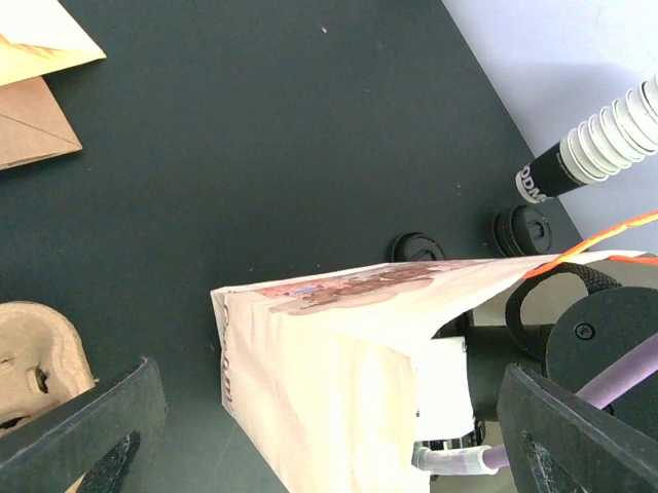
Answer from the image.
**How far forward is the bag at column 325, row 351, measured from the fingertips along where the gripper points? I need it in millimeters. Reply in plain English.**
The along-axis distance from the fingertips to the bag at column 325, row 351 works out to 80 millimeters.

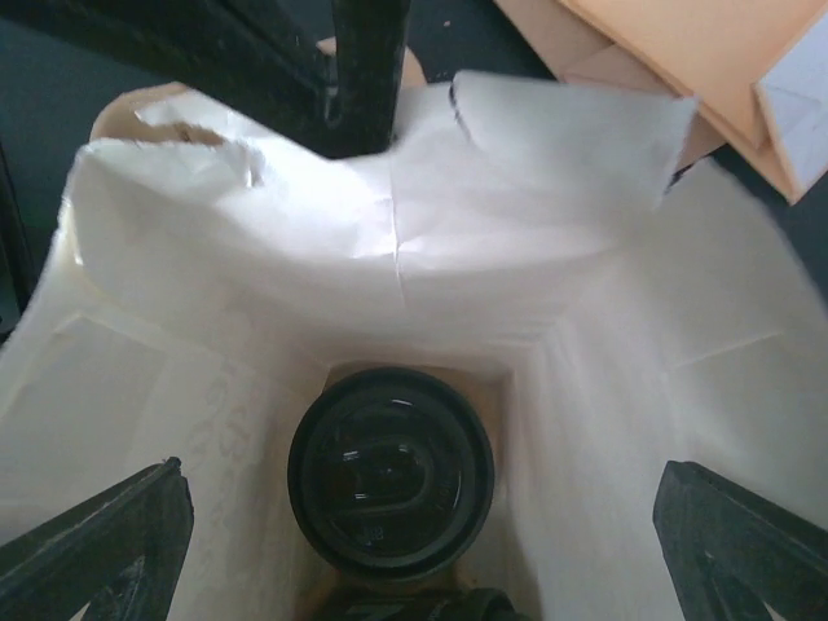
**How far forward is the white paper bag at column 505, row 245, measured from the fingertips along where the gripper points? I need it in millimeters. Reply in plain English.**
The along-axis distance from the fingertips to the white paper bag at column 505, row 245 works out to 58 millimeters.

